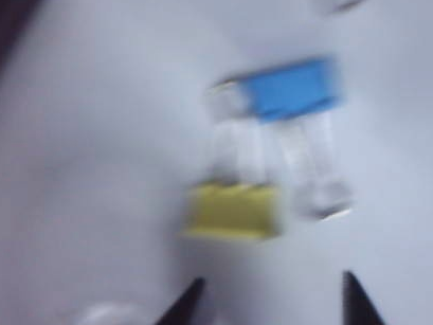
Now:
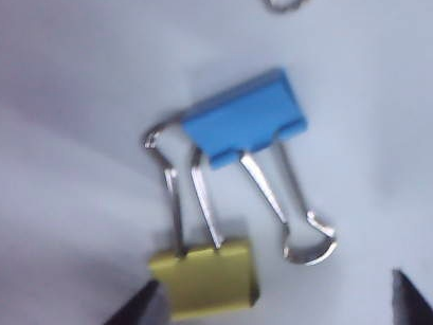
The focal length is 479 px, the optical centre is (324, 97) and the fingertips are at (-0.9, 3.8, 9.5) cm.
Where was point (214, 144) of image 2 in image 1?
[263, 104]
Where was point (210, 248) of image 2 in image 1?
[242, 187]
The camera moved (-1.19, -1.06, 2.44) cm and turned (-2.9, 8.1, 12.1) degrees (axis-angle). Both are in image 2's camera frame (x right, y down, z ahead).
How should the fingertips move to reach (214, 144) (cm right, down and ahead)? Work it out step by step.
Same point in image 1: (263, 104)
Lens distortion: small
Without the rotation = (263, 104) rotated by (2.9, -8.1, -12.1) degrees = (193, 100)
Shift in y = 100 - 144 = -44 px
Pixels from centre = 100 - 97 = 3 px
Depth = (focal length * move down - pixels from centre * move ahead) / shift = (479 * (-1.06) - 3 * 2.44) / (-44) = (-507.74 - 7.32) / (-44) = -515.06 / (-44) = 11.7 cm
Right of the camera = (x - centre x) * depth / focal length = (214 - 324) * 11.7 / 479 = -2.7 cm
Down from the camera = (y - centre y) * depth / focal length = (144 - 97) * 11.7 / 479 = 1.1 cm
From the fingertips = (right, down, depth) - fingertips = (-2.7, 1.1, 11.7) - (-0.9, 3.8, 9.5) = (-1.8, -2.7, 2.2) cm
Between the fingers? no
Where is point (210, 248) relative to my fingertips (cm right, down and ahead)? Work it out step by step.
Same point in image 1: (242, 187)
Lens distortion: small
Without the rotation = (242, 187) rotated by (2.9, -8.1, -12.1) degrees = (191, 187)
Shift in y = 187 - 248 = -61 px
Pixels from centre = 187 - 97 = 90 px
Depth = (focal length * move down - pixels from centre * move ahead) / shift = (479 * (-1.06) - 90 * 2.44) / (-61) = (-507.74 - 219.6) / (-61) = -727.34 / (-61) = 11.9 cm
Right of the camera = (x - centre x) * depth / focal length = (210 - 324) * 11.9 / 479 = -2.8 cm
Down from the camera = (y - centre y) * depth / focal length = (248 - 97) * 11.9 / 479 = 3.8 cm
From the fingertips = (right, down, depth) - fingertips = (-2.8, 3.8, 11.9) - (-0.9, 3.8, 9.5) = (-1.9, 0.0, 2.4) cm
Between the fingers? no
